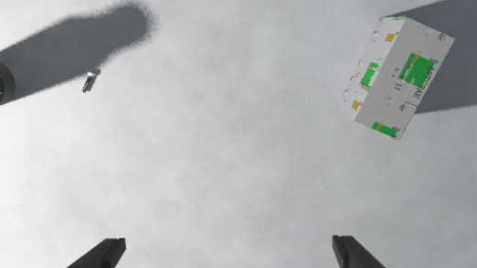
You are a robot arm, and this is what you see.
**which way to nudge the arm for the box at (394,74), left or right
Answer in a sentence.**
The side of the gripper that the box at (394,74) is on is the right.

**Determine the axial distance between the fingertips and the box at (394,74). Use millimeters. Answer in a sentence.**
The approach-axis offset between the TCP and the box at (394,74) is 143 mm.

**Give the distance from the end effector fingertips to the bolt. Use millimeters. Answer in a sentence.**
The separation between the fingertips and the bolt measures 262 mm.

